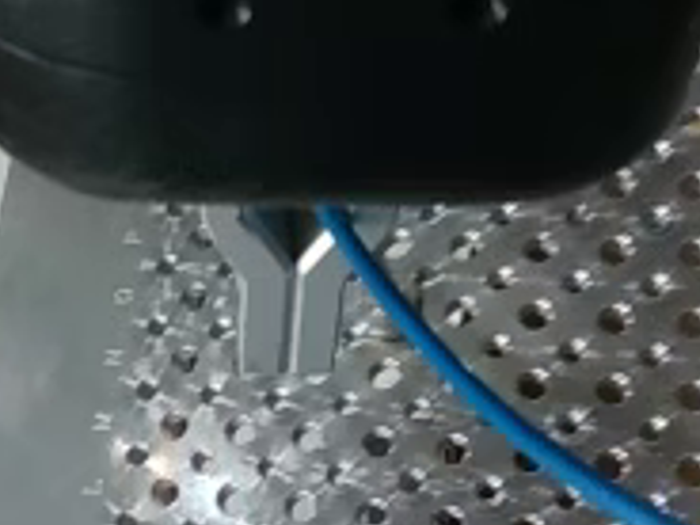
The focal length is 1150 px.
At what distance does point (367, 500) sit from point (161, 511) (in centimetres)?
5.9

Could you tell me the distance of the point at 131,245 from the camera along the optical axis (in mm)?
355

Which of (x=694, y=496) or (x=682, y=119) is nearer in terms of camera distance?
(x=694, y=496)

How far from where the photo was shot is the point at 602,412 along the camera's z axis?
314 mm

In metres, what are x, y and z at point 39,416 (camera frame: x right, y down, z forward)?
(-0.093, 0.047, 0.340)

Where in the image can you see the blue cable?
(595, 485)

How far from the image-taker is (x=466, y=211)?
1.113ft

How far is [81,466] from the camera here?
333mm

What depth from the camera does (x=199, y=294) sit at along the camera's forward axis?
34.7 cm

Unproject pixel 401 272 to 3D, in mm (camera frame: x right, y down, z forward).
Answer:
(15, 3, 338)

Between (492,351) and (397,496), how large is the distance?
49mm

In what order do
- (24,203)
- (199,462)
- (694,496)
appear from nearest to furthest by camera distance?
1. (694,496)
2. (199,462)
3. (24,203)

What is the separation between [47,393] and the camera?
0.343 metres

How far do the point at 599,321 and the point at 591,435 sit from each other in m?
0.032

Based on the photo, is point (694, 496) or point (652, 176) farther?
point (652, 176)

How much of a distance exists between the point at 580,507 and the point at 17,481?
16.0 centimetres

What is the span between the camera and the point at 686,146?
0.336m

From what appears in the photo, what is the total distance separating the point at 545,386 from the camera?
323 mm
